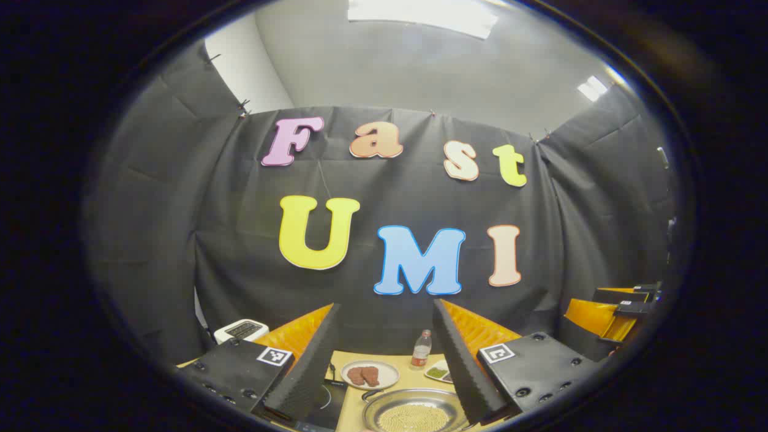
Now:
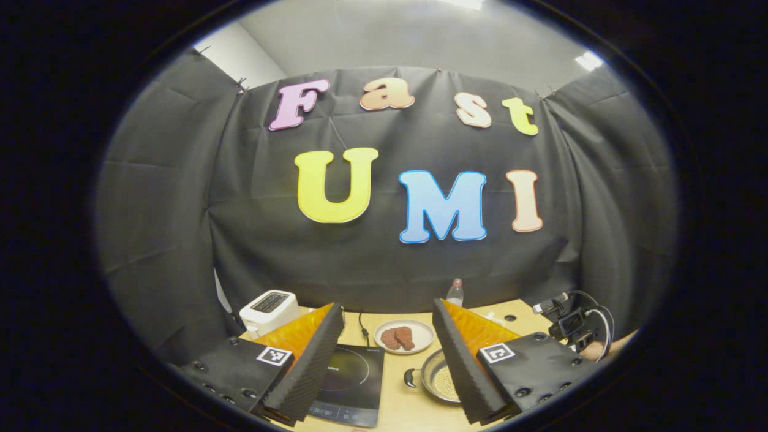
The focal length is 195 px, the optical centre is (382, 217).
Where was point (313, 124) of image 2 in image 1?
[302, 165]
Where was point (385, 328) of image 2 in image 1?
[352, 366]
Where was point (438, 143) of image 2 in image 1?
[421, 196]
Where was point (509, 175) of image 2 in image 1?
[490, 231]
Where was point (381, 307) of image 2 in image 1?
[351, 347]
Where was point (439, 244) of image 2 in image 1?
[412, 297]
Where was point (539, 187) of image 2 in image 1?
[521, 241]
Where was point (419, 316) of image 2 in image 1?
[388, 358]
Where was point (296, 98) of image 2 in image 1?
[290, 135]
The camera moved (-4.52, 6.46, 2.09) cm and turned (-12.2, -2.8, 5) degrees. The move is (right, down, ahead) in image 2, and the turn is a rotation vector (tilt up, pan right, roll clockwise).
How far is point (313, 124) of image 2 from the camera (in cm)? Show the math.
In image 1: (302, 165)
Lens distortion: too large to triangulate
Depth ≈ 71.3 cm
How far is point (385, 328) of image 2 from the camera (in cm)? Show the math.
In image 1: (352, 366)
Lens distortion: too large to triangulate
Depth ≈ 61.1 cm
